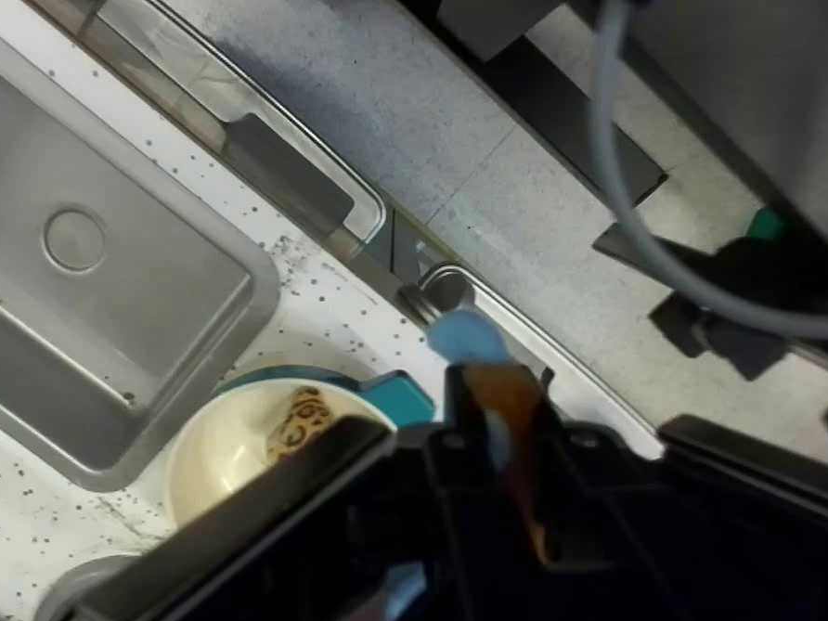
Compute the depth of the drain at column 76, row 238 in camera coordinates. 0.443 meters
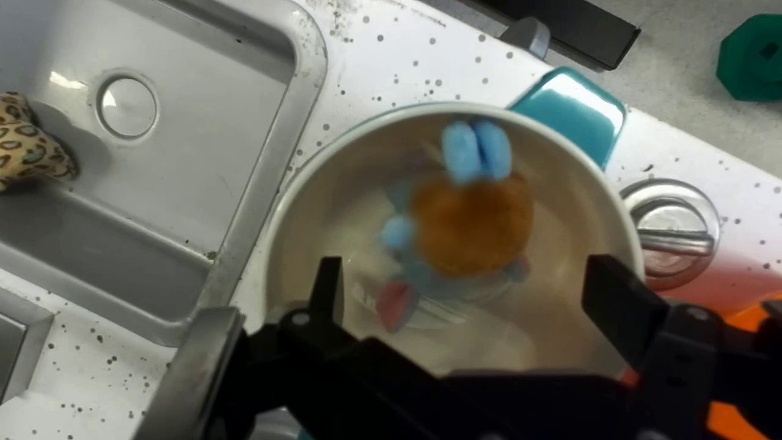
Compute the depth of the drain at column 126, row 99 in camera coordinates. 0.290 meters
